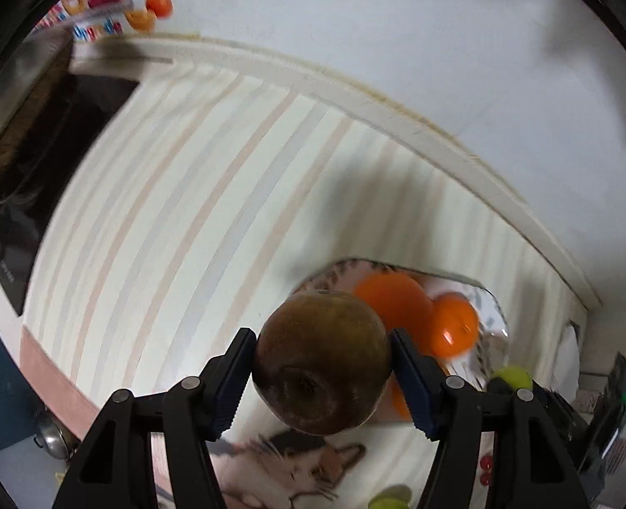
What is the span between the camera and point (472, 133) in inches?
9.07

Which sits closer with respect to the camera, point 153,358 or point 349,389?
point 349,389

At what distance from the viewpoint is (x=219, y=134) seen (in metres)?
0.261

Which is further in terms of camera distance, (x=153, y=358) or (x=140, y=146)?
(x=140, y=146)

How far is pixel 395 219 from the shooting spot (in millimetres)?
272

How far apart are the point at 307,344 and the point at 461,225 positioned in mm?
285

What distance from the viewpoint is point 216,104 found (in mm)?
267

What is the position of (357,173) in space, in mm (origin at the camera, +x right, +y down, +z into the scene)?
(49, -91, 275)

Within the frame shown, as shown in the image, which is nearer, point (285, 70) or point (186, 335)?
point (186, 335)

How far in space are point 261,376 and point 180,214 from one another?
0.210 m

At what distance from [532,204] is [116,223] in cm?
53.1

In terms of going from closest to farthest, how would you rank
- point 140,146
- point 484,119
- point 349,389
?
point 349,389 < point 484,119 < point 140,146

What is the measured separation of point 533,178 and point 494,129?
8.7 cm

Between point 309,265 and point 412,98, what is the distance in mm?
219

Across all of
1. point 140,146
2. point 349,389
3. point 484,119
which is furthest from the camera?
point 140,146

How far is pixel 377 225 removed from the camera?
0.878ft

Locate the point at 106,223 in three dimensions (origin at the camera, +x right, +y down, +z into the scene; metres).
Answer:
(-0.239, -0.038, 0.224)

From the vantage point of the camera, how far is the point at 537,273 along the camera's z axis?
29.8 cm

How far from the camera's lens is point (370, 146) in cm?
28.5

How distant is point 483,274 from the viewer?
0.279m

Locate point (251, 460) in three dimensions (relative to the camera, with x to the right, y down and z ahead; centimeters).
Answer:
(-6.8, 21.7, 20.2)

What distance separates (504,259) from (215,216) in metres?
0.373

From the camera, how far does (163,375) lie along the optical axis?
0.208 meters
